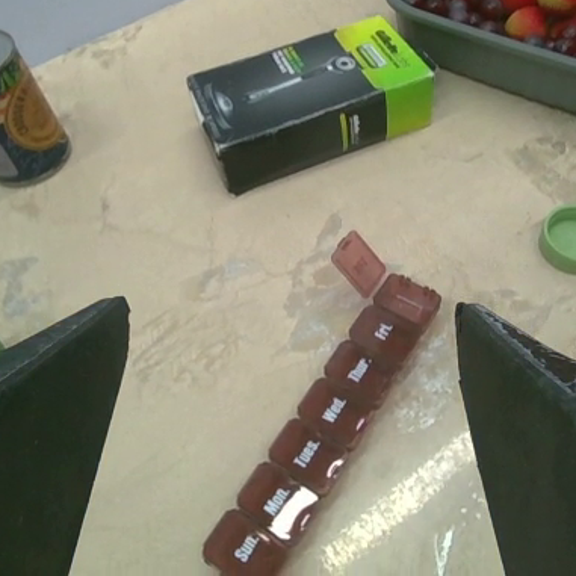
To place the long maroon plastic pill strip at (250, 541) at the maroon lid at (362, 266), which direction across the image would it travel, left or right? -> right
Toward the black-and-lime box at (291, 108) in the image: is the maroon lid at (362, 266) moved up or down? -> up
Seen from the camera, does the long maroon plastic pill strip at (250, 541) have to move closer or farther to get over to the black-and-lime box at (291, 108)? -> farther
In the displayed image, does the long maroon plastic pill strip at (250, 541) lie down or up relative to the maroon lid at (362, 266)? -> down
